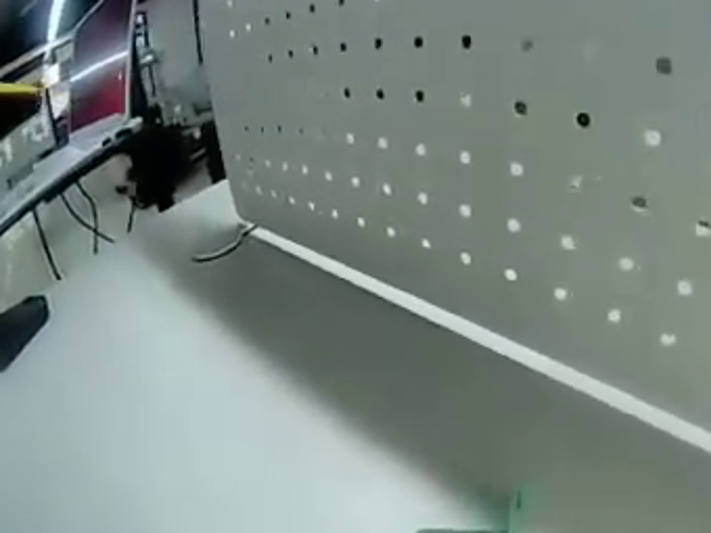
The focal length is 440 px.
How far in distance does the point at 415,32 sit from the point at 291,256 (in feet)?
0.69

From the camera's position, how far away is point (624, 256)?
143 millimetres

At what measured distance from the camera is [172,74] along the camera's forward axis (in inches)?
166.02

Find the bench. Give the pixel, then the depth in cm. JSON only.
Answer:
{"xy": [220, 473], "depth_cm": 19.0}

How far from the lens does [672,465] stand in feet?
0.45

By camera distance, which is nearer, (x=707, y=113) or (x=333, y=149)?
(x=707, y=113)

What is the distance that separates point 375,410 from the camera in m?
0.20

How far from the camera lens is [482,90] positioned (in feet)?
0.53

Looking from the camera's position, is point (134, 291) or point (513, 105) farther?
point (134, 291)

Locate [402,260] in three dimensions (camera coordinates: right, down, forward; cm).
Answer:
(2.7, -0.3, 25.0)

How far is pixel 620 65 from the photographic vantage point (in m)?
0.12

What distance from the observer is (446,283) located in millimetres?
229

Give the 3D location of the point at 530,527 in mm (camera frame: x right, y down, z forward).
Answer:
(61, 98, 135)

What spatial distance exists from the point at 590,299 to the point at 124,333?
324 millimetres

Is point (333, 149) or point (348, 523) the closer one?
point (348, 523)

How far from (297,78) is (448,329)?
6.93 inches

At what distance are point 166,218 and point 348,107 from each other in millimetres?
369

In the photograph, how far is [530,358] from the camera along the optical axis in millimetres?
208
